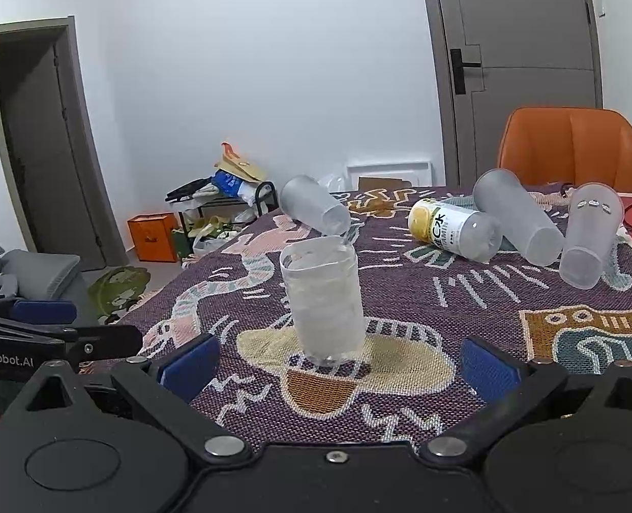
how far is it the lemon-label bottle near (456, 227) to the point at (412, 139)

The lemon-label bottle near (456, 227) and the point at (412, 139) are 155.9 cm apart.

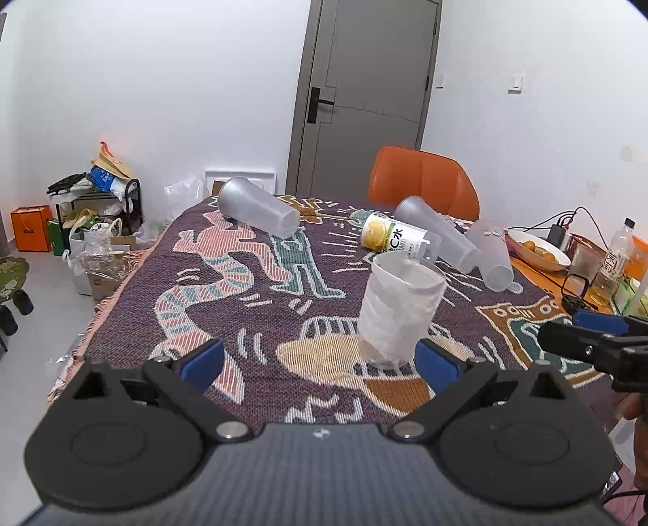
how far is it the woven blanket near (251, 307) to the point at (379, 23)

The woven blanket near (251, 307) and the point at (379, 23) are 200.1 cm apart.

